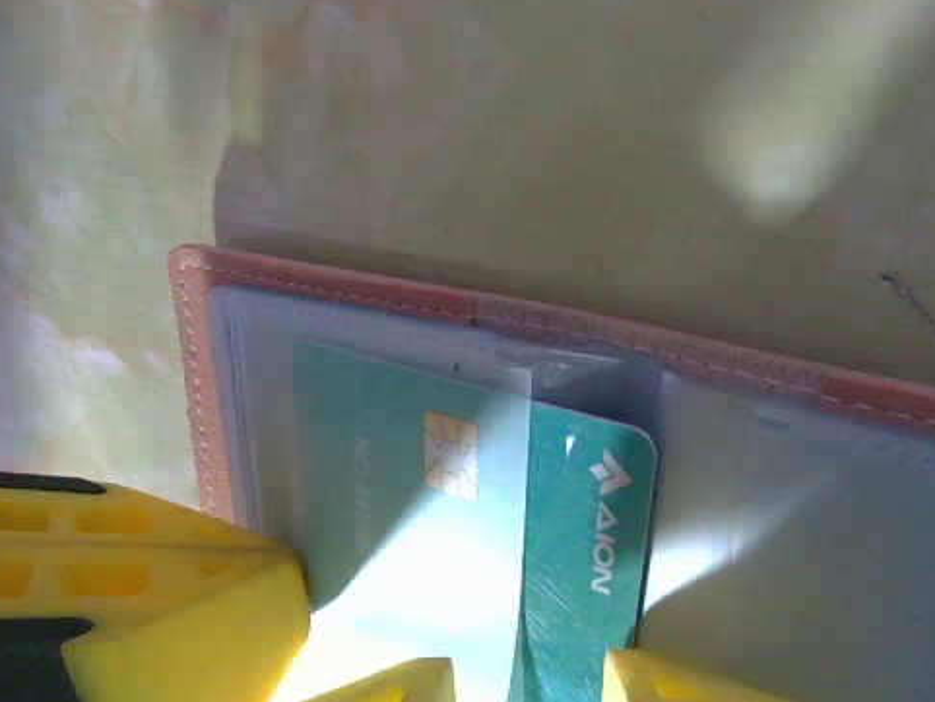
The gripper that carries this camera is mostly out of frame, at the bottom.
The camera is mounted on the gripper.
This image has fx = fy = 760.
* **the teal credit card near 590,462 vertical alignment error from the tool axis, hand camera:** Up: 2.9 cm.
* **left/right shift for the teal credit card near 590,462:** Right: 0.7 cm.
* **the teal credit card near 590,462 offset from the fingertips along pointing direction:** 0.7 cm.
